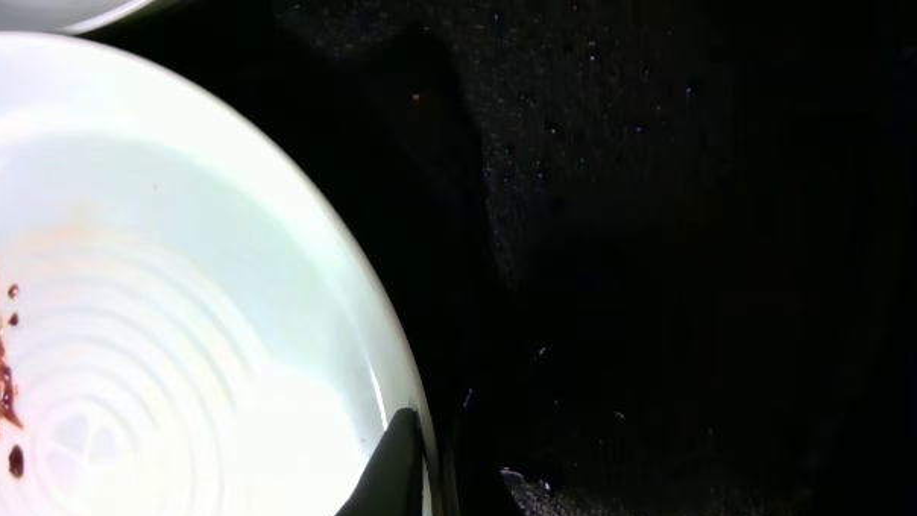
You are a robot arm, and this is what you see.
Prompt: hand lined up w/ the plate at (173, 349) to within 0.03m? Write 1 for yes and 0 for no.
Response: 0

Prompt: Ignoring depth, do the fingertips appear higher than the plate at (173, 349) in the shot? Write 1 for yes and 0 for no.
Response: 0.

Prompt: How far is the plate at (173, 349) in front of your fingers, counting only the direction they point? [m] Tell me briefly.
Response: Approx. 0.017m.

